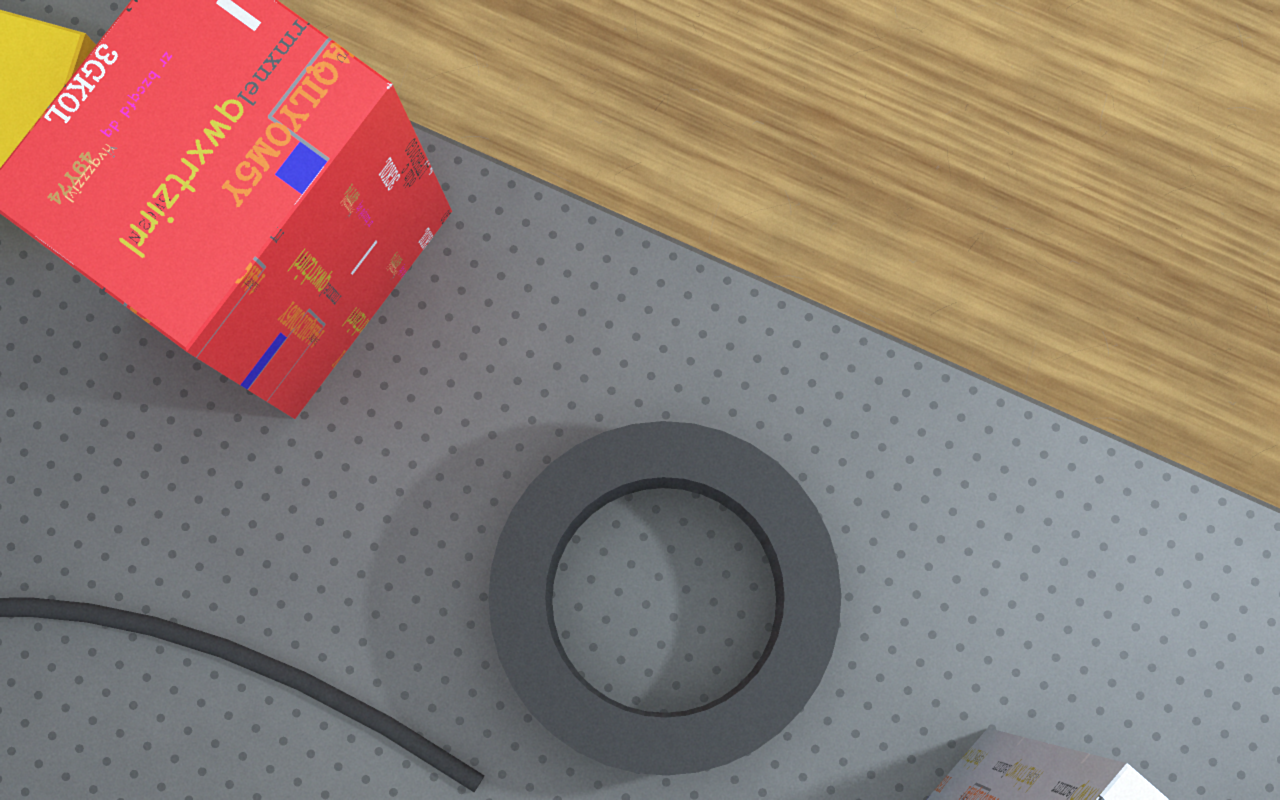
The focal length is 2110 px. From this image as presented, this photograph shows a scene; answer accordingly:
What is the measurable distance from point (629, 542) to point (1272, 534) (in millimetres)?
219

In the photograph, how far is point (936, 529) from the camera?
72.0cm

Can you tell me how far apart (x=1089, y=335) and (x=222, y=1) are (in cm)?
103.3

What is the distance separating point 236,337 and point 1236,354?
105.6cm

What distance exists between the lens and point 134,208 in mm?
561

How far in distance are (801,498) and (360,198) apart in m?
0.17

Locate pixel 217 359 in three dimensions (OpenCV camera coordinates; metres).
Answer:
(-0.118, -0.011, 0.589)

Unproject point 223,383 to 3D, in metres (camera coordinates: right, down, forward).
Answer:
(-0.143, -0.006, 0.728)

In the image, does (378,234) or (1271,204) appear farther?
(1271,204)

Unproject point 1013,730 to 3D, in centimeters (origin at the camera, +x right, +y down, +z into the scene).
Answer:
(12.6, 11.1, 71.2)

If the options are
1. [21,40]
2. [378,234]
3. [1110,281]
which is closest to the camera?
[378,234]

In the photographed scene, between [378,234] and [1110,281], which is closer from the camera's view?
[378,234]

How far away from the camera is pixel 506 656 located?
2.193 ft

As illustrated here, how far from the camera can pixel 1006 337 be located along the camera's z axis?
1503mm

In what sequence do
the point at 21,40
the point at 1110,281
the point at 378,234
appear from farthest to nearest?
the point at 1110,281 → the point at 21,40 → the point at 378,234

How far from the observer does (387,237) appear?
2.209 feet

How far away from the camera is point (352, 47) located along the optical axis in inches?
60.28

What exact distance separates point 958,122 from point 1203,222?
18.9 cm

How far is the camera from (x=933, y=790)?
710 mm

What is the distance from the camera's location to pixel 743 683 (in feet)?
2.27

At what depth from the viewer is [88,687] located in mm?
716

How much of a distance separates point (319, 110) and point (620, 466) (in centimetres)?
16.8
